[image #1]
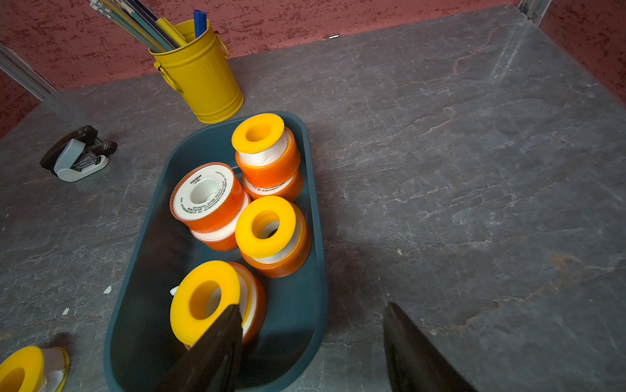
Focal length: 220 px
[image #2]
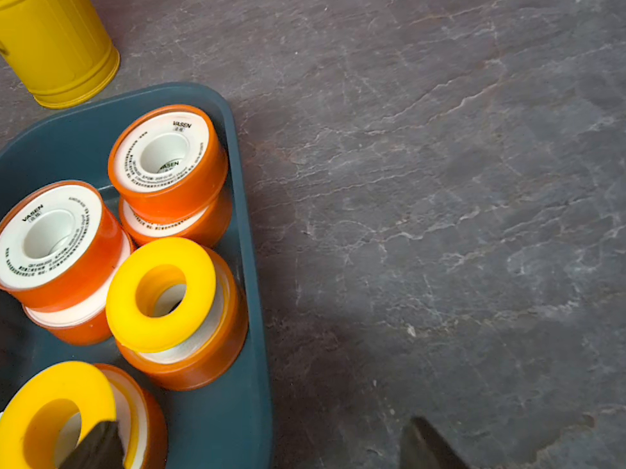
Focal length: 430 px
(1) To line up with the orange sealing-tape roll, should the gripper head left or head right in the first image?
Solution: left
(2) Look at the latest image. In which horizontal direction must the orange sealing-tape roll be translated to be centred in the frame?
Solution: right
